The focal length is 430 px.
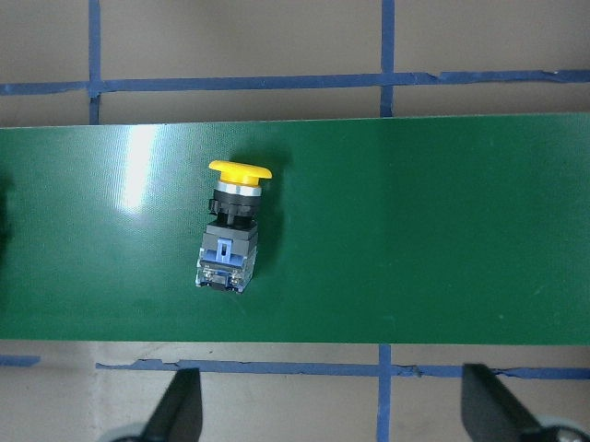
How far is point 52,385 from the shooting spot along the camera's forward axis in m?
0.382

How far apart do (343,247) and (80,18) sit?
29.1cm

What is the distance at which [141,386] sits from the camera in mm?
377

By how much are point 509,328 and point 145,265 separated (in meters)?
0.247

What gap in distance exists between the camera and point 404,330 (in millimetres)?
284

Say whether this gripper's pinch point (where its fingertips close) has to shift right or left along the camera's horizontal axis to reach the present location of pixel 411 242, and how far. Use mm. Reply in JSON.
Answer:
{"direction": "right", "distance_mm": 64}

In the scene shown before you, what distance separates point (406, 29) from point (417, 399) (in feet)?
0.996

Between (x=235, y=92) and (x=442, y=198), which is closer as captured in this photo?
(x=442, y=198)

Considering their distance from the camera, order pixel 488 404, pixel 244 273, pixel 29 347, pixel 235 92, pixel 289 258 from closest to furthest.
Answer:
pixel 488 404
pixel 244 273
pixel 289 258
pixel 235 92
pixel 29 347

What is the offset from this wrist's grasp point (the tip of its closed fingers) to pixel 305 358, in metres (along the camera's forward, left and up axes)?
(0.205, 0.004, -0.060)

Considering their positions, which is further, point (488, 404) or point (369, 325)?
point (369, 325)

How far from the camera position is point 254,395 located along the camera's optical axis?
0.370 meters

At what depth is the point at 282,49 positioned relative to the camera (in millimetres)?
347

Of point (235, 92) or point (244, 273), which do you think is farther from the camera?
point (235, 92)

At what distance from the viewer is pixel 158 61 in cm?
35.5

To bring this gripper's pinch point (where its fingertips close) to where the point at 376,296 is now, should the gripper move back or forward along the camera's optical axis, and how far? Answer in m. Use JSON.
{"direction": "forward", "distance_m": 0.125}

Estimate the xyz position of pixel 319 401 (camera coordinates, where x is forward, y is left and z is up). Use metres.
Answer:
(0.367, -0.019, -0.155)

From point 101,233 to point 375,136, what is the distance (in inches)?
7.81

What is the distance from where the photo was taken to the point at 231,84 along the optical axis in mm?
352

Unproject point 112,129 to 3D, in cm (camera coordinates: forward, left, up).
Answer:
(29.1, 12.5, 6.2)

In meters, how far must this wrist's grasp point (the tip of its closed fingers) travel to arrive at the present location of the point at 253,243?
0.128

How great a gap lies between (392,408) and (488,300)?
14.2 centimetres

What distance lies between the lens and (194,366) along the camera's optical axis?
1.222ft

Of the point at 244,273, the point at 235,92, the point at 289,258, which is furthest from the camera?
the point at 235,92

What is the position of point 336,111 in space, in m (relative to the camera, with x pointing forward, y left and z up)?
(0.348, -0.032, 0.089)

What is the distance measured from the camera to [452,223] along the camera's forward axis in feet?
0.920

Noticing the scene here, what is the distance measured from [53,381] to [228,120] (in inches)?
11.03
